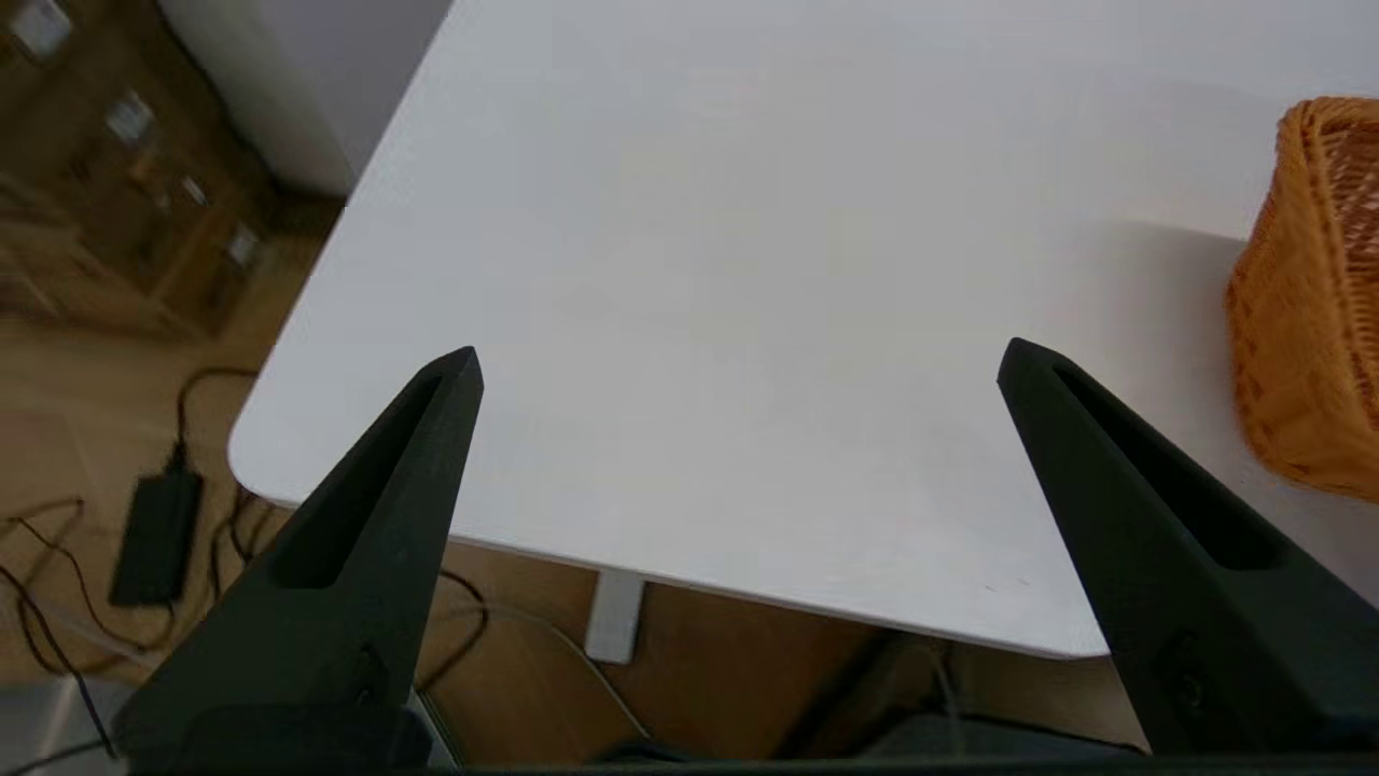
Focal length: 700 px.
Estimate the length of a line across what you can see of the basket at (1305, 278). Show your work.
Actual span ≈ 17.5 cm
Edges: (1302, 102), (1302, 482)
Apparent span = 482 − 102 = 380 px
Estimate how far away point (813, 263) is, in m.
0.379
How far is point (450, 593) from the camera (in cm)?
97.9
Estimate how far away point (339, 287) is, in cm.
35.7
